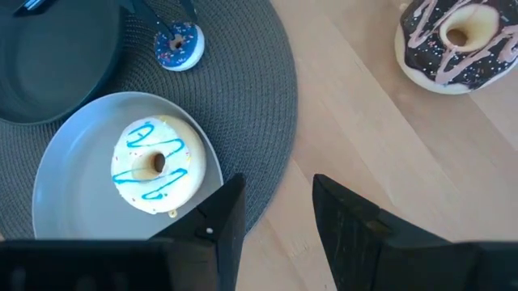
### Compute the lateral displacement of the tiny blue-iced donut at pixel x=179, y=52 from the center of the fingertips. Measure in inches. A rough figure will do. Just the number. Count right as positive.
-3

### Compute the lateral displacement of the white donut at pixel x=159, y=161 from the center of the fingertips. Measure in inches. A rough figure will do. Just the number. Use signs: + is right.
-4

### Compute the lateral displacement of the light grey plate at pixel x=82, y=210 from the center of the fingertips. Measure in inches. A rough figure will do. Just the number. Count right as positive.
-8

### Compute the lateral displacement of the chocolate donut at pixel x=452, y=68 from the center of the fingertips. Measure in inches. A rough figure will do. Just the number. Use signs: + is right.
5

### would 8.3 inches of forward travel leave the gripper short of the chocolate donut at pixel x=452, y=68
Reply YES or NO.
NO

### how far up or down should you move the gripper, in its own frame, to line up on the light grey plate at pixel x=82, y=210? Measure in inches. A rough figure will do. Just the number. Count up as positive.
-4

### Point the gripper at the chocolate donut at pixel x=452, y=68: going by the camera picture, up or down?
up

